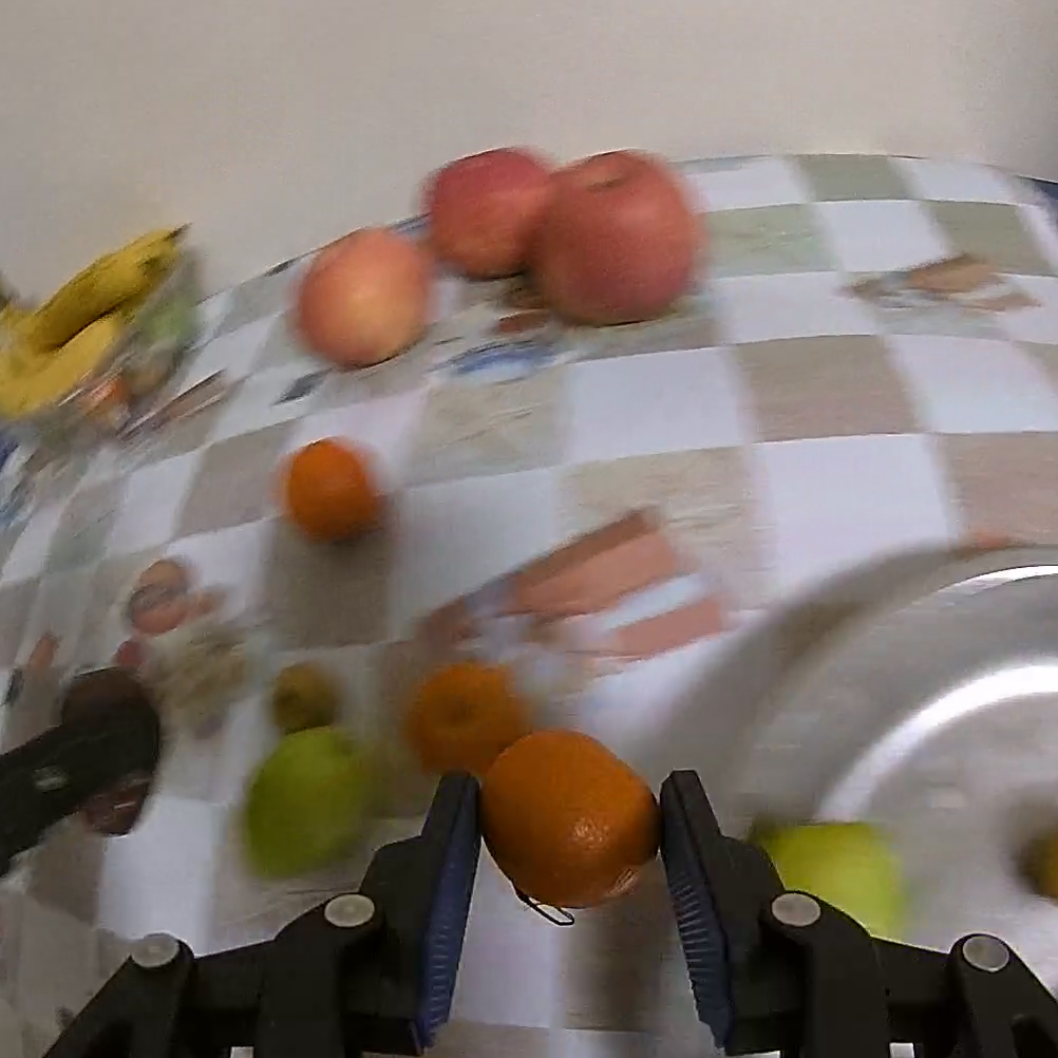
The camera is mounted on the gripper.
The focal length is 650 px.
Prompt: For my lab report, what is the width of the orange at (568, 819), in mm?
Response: 34 mm

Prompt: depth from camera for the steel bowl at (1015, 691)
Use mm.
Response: 160 mm

